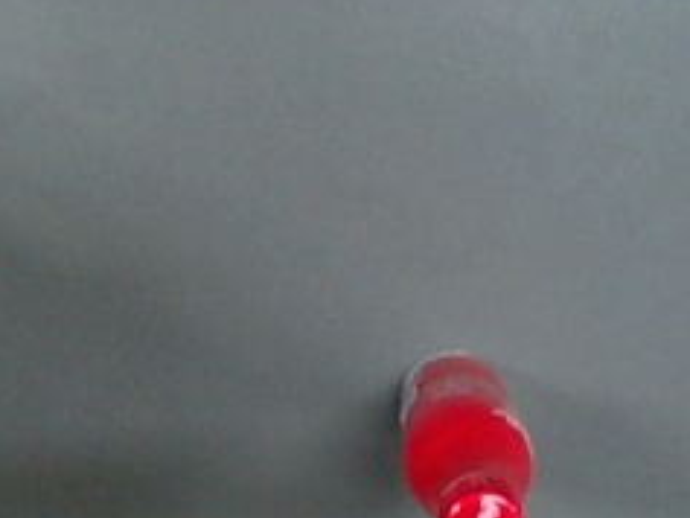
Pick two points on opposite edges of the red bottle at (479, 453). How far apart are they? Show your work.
Physical size ≈ 5.2 cm
Opposite edges: (407, 488), (526, 431)
Size in pixels = √((526 - 407)² + (488 - 431)²) = 132 px
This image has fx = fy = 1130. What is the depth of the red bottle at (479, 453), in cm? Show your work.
Depth = focal length × physical size / size in pixels = 1130 × 5.2 / 132 = 44.5 cm
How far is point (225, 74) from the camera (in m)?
0.539
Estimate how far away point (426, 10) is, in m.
0.526
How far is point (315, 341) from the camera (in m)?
0.563
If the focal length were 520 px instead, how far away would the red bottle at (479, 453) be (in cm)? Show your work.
Depth = focal length × physical size / size in pixels = 520 × 5.2 / 132 = 20.5 cm
